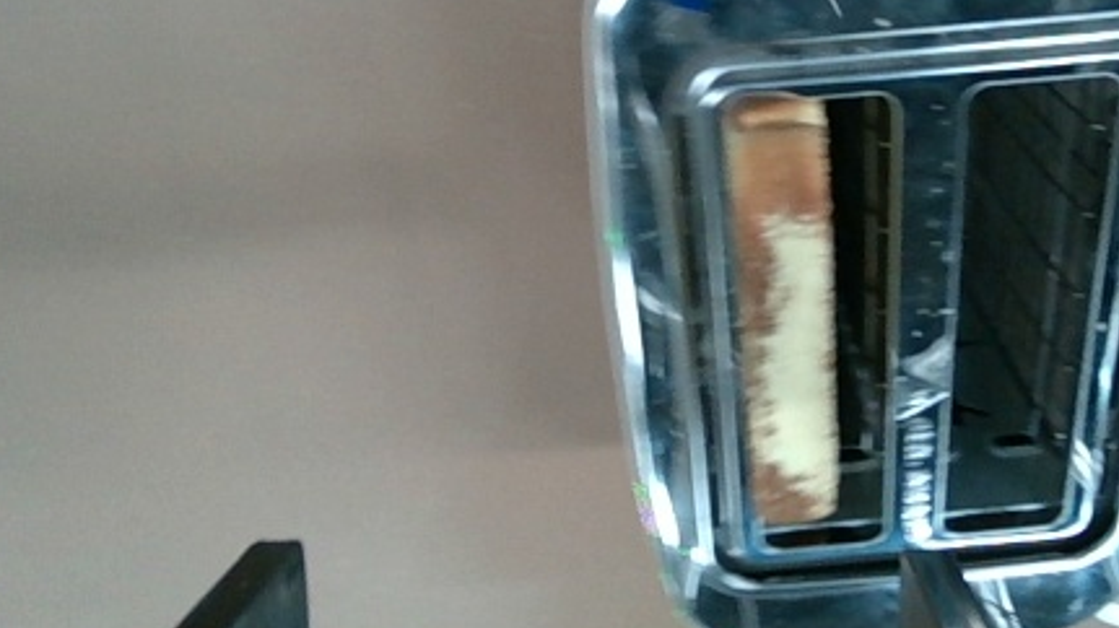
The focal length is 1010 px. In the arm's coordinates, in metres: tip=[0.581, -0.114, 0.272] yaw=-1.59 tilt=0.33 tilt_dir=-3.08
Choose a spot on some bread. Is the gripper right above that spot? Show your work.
Bread: pixel (787, 310)
Going straight down, the gripper lands at: (620, 280)
Gap right in the picture ≈ 0.041 m
Gap up in the picture ≈ -0.006 m
Picture right, in the arm's axes = (cos(yaw), sin(yaw)) = (cos(-1.59), sin(-1.59)) = (-0.019, -1.000)
Picture up, in the arm's axes = (-sin(yaw), cos(yaw)) = (1.000, -0.019)
Move = gap right × picture right + gap up × picture up = 0.041 × (-0.019, -1.000) + (-0.006) × (1.000, -0.019) = (-0.007, -0.041) m
New position = tip + move = (0.581, -0.114) + (-0.007, -0.041) = (0.574, -0.155) m
Distance to move = √((-0.007)² + (-0.041)²) = 0.042 m
Lined up (within 0.02 m)? 0.042 ≥ 0.02, so no
